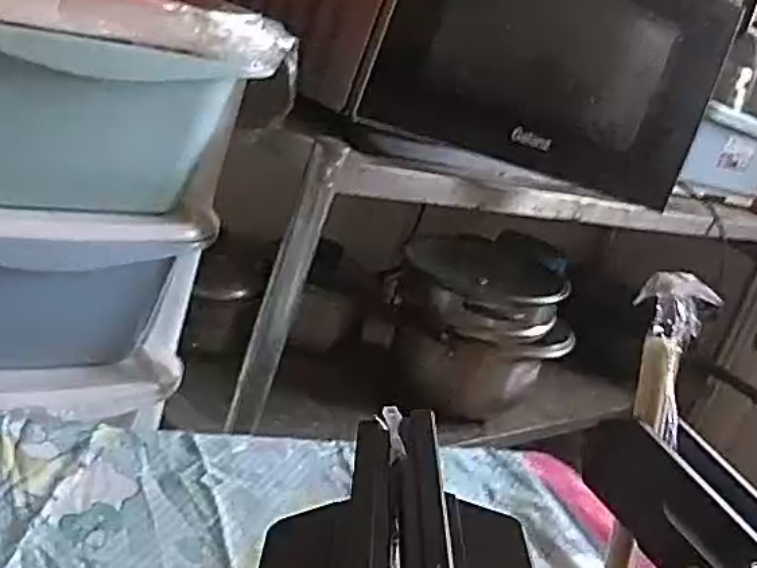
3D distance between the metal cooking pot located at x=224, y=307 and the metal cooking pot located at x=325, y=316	16.2 centimetres
